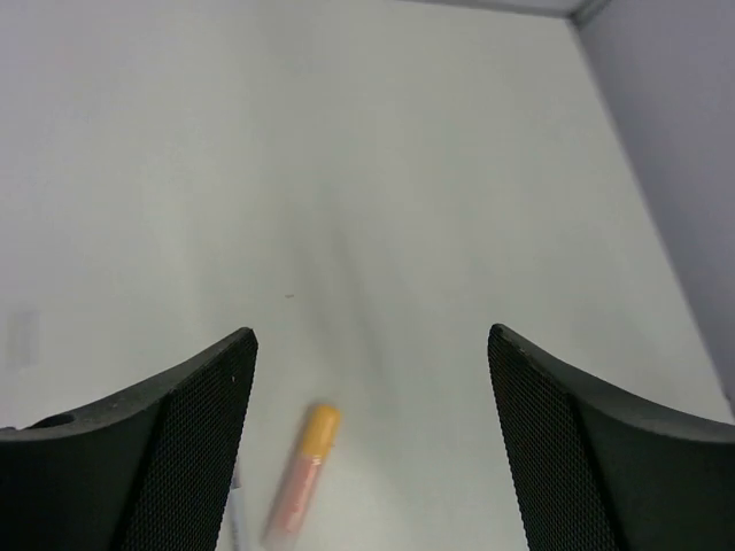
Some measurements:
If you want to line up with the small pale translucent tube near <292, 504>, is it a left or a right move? Left.
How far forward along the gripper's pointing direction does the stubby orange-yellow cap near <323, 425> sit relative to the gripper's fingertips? 64mm.
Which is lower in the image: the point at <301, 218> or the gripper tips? The gripper tips.
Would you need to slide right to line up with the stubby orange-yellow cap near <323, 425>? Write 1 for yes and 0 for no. 0
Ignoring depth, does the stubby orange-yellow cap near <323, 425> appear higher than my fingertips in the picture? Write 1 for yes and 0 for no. 0.
